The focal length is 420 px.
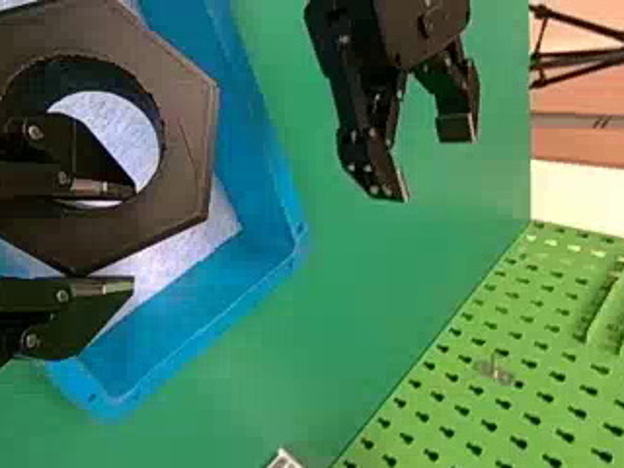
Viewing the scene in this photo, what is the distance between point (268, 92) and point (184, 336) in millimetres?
274

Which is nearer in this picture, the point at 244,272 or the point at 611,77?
the point at 244,272

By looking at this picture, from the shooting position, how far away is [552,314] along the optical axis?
85.6 cm

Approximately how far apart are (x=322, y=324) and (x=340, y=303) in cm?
4.3

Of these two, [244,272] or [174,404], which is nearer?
[244,272]

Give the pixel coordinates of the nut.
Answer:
[180,125]

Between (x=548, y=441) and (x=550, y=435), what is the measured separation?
0.011 meters

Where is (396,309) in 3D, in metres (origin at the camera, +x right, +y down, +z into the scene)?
(0.151, 0.134, 0.755)

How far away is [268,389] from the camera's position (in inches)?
22.75

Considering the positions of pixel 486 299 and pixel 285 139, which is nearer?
pixel 285 139

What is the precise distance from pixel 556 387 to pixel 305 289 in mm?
499

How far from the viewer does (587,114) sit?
169.6 centimetres

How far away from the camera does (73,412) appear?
401mm

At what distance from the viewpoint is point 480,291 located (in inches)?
37.60

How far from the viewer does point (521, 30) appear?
0.833 m

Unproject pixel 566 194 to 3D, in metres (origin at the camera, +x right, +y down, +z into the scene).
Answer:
(0.775, -0.122, 1.290)

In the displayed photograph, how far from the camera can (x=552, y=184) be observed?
1.351 meters

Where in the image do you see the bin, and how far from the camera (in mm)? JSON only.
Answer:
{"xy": [254, 166], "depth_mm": 369}

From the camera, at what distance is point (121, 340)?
1.196 ft
